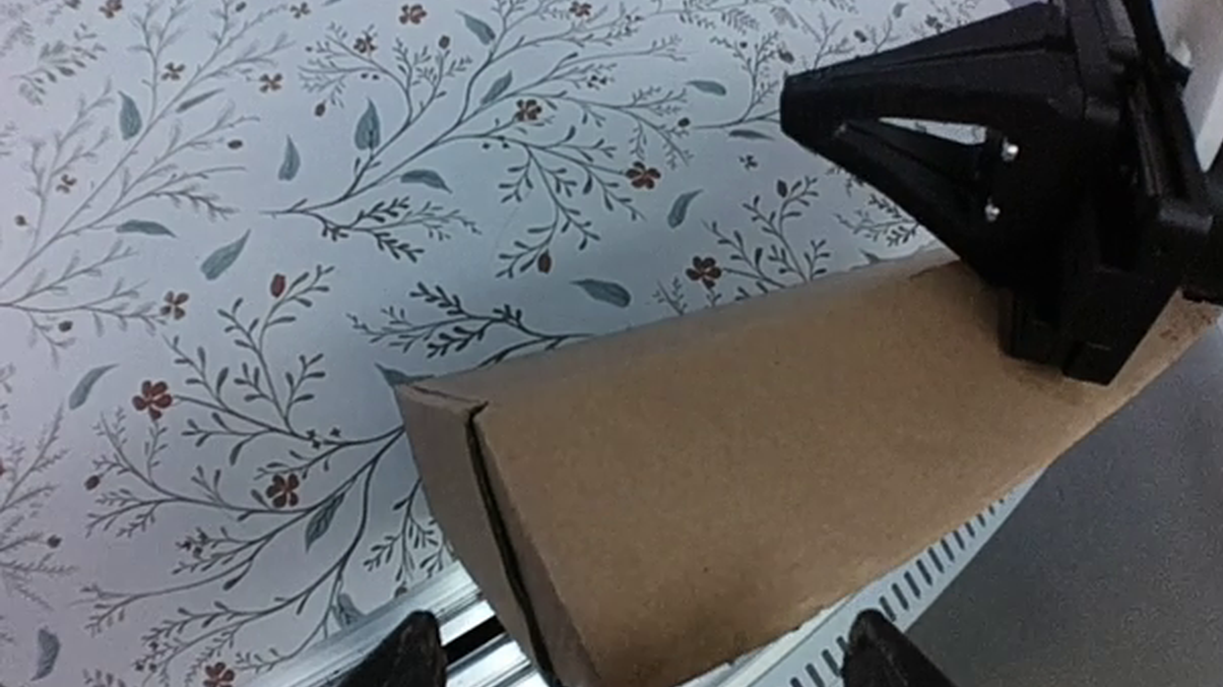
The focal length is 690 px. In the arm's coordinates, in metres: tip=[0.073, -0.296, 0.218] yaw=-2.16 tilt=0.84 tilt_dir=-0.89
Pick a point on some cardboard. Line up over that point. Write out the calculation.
Cardboard: at (657, 496)
Going straight down, the gripper lands at: (623, 643)
Offset right in the picture ≈ 0.008 m
Offset up in the picture ≈ 0.024 m
Picture right, in the arm's axes = (cos(yaw), sin(yaw)) = (cos(-2.16), sin(-2.16)) = (-0.556, -0.831)
Picture up, in the arm's axes = (-sin(yaw), cos(yaw)) = (0.831, -0.556)
Move = offset right × picture right + offset up × picture up = 0.008 × (-0.556, -0.831) + 0.024 × (0.831, -0.556) = (0.015, -0.020) m
Target = tip + move = (0.073, -0.296) + (0.015, -0.020) = (0.088, -0.316) m
Length of the move = √(0.015² + (-0.020)²) = 0.025 m
Lined up before moving (within 0.02 m)? 0.025 ≥ 0.02, so no
